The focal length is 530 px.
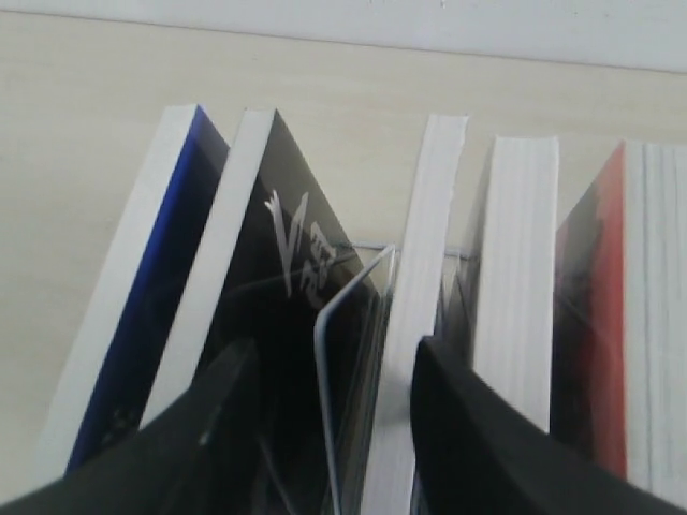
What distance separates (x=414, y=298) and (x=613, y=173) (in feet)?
0.218

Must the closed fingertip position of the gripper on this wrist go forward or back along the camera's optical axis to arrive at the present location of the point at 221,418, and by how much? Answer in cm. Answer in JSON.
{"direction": "back", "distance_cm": 3.7}

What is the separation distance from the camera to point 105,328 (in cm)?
14.7

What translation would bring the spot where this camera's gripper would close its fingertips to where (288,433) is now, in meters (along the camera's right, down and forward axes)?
(-0.020, 0.044, 0.083)

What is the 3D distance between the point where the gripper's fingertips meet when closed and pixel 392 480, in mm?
25

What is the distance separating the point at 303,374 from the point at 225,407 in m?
0.129

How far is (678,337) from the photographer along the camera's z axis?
12.2 cm

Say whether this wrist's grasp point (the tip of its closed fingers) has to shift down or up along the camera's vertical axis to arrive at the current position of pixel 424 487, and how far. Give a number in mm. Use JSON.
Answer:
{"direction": "down", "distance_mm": 20}

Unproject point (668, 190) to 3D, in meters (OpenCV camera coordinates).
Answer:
(0.083, -0.012, 0.136)

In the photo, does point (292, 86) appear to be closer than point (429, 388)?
No

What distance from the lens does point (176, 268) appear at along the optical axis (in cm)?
17.1

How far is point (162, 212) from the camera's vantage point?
0.530ft

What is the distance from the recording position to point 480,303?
0.131 metres

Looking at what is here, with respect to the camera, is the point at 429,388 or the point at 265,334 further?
the point at 265,334

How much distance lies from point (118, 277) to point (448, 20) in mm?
324

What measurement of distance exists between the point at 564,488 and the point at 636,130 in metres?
0.355

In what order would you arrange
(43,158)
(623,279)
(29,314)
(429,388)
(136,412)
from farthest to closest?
1. (43,158)
2. (29,314)
3. (136,412)
4. (623,279)
5. (429,388)

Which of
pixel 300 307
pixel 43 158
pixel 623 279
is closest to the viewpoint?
pixel 623 279

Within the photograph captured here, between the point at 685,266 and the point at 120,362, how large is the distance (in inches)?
5.84

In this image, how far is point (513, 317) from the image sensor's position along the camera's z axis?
0.128 meters

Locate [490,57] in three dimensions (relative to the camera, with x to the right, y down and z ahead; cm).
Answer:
(11.1, -13.4, 39.9)

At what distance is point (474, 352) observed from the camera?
0.415ft

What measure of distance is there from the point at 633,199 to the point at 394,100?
280mm

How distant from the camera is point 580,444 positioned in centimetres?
14.3

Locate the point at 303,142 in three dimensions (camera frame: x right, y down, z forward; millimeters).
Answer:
(-29, -71, 397)

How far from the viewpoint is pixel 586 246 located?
163mm

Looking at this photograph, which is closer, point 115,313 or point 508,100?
point 115,313
